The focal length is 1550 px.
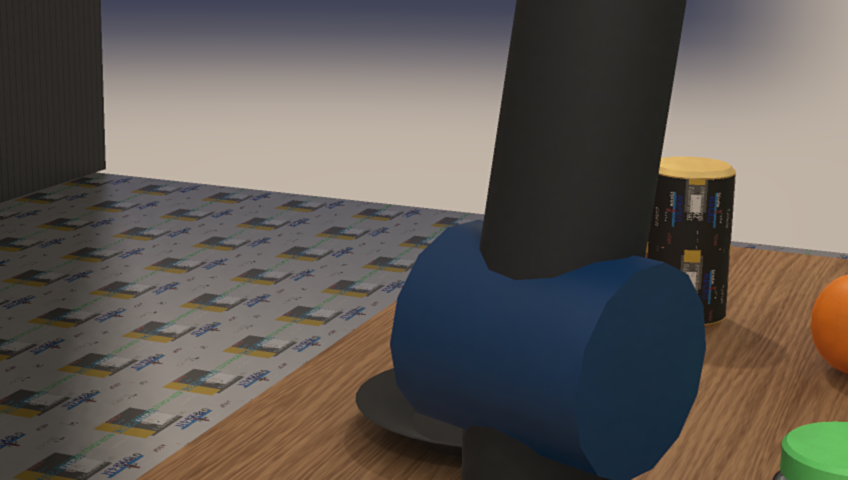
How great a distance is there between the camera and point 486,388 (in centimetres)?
61.5

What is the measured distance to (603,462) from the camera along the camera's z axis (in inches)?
23.84

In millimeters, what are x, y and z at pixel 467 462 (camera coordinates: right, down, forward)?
(18, 93, 650)

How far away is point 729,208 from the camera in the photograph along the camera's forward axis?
116.4cm

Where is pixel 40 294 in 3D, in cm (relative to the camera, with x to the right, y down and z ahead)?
(-110.8, 15.7, 448.7)

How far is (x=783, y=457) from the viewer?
2.163 feet

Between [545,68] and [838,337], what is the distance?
52.0 centimetres

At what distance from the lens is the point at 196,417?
3560 mm

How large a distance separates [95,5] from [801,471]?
5629 mm

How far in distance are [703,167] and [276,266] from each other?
373.2cm

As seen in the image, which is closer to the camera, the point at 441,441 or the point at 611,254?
the point at 611,254

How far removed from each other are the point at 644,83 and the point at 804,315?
0.660m

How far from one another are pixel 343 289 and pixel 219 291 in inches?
14.34

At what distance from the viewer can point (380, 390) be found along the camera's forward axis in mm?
987

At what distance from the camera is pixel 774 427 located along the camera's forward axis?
982 mm

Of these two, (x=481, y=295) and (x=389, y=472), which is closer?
(x=481, y=295)

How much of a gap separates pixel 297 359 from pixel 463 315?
3.379m

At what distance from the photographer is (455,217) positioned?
551.4cm

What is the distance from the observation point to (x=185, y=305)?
14.471ft

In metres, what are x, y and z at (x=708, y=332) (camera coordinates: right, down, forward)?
(0.215, 0.070, 1.171)

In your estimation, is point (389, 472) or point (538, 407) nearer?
point (538, 407)
